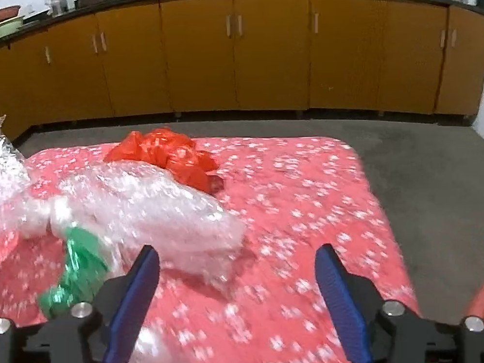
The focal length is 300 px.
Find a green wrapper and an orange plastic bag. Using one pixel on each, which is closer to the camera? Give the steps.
Green wrapper: pixel (77, 273), depth ≈ 18.9 cm
Orange plastic bag: pixel (167, 156), depth ≈ 30.3 cm
Compare the depths: 18.9 < 30.3
Closer to the camera: green wrapper
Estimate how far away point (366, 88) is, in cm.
146.5
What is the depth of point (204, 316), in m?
0.212
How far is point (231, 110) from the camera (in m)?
1.625
